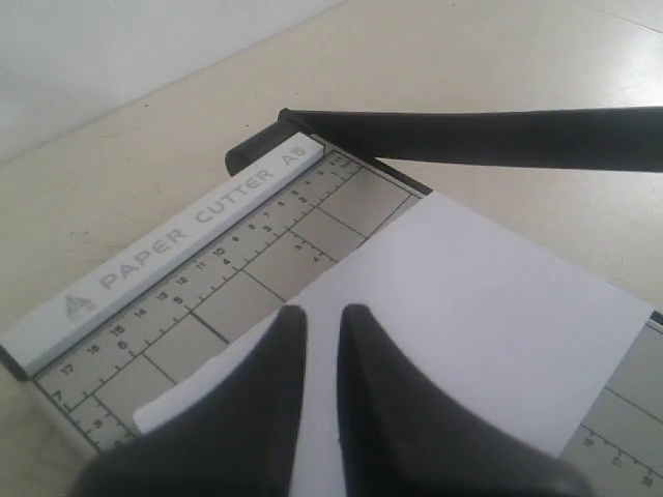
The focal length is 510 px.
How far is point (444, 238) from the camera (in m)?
0.234
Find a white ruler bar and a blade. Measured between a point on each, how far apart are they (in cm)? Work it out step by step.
White ruler bar: at (177, 254), depth ≈ 20.4 cm
Blade: at (497, 138), depth ≈ 21.2 cm
Difference across the image ≈ 13.9 cm
Depth difference = 21.2 - 20.4 = 0.8 cm
Straight-line distance = √(difference across the image² + depth difference²) = √(13.9² + 0.8²) = 13.9 cm
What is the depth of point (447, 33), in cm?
44.3
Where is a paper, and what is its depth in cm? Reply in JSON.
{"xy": [487, 300], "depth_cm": 21.3}
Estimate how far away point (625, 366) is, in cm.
19.6
